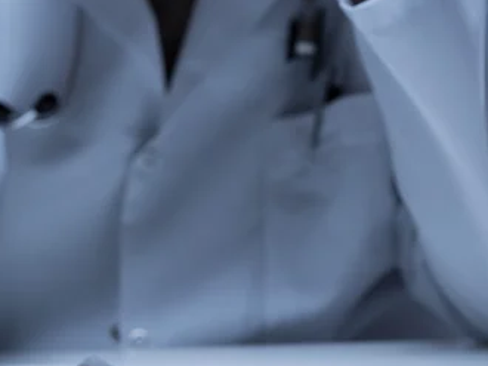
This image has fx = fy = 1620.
**Question:** What's the straight distance from the lab coat lapel located at (119, 3) over to the lab coat pocket located at (326, 214)? Answer in cm. Round it. Spell it out.
**Answer:** eighteen centimetres

**Question:** Range to the lab coat pocket located at (326, 214)? Answer in cm. Round it. Spell it out.
**Answer:** ninety-nine centimetres

**Question:** The lab coat pocket located at (326, 214), length end to end? Answer in cm. Round it. Spell it out.
**Answer:** fifteen centimetres

